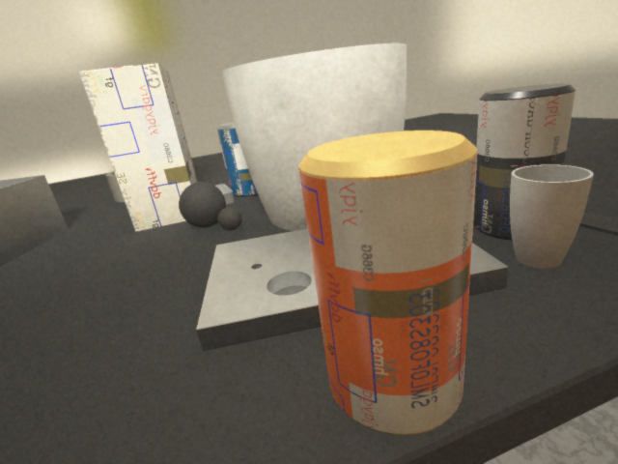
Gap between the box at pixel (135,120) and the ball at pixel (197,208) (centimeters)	1
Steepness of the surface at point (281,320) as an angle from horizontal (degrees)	90
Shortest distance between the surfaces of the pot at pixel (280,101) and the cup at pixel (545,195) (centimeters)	12
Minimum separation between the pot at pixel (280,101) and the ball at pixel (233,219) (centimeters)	3
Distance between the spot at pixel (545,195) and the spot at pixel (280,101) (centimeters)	22
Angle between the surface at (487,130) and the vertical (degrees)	0
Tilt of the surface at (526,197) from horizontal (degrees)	88
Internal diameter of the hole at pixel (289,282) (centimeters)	3
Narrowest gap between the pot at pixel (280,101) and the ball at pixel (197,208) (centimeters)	4
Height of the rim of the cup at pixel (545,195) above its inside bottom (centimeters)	7
